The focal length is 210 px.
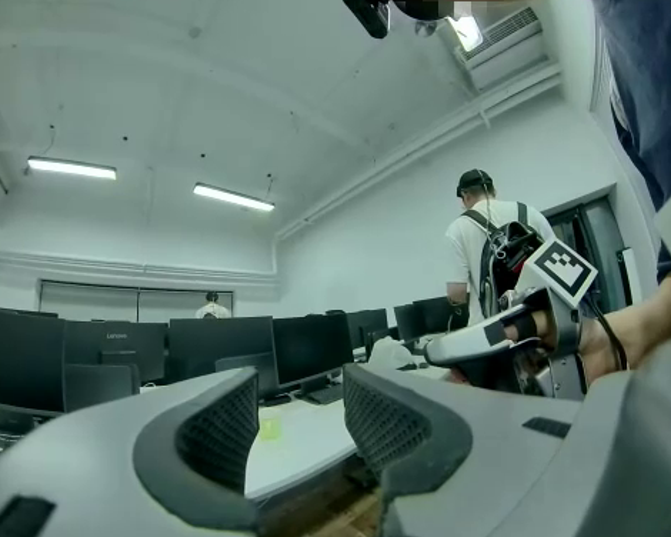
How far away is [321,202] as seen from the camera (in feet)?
10.97

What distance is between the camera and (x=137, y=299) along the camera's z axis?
8.759 ft

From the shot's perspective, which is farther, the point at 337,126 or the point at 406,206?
the point at 406,206

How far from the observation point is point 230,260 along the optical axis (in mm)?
3601

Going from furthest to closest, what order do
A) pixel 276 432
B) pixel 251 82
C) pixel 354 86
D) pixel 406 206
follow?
1. pixel 406 206
2. pixel 354 86
3. pixel 251 82
4. pixel 276 432

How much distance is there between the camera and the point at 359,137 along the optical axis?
8.581 feet

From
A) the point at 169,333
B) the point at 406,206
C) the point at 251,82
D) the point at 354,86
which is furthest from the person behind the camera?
the point at 406,206

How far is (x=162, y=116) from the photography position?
1626 mm

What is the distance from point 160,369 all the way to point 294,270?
322.1 centimetres

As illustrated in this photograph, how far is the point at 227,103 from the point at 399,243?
262.9cm

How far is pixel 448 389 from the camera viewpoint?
78 millimetres

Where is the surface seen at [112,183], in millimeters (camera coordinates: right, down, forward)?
(-3252, -1273, 2012)

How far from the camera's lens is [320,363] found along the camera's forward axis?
3.495ft

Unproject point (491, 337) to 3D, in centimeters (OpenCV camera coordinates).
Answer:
(13.3, 5.8, 16.3)

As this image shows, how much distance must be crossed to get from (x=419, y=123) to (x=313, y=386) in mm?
3129

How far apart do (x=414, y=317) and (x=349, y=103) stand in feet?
7.73

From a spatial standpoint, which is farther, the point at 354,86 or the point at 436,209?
the point at 436,209

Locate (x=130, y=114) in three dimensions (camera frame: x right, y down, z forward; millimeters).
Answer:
(-2235, -1765, 1414)

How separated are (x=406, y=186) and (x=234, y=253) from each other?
3078mm

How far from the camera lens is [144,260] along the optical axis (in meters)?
2.52

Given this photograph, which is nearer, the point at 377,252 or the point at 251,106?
the point at 251,106

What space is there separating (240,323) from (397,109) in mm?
2817

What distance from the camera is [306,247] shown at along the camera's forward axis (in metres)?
3.91
